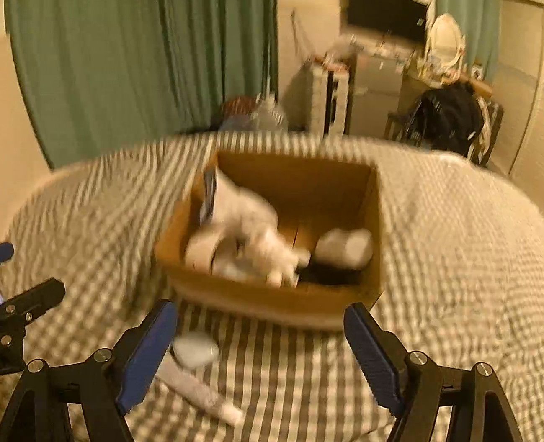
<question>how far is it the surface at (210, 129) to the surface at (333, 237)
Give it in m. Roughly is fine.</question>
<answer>2.26</answer>
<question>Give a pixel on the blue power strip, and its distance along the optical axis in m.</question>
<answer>no blue power strip in view</answer>
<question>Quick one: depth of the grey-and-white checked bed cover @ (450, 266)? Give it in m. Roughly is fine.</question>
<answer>0.32</answer>
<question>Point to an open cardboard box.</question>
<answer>(274, 301)</answer>
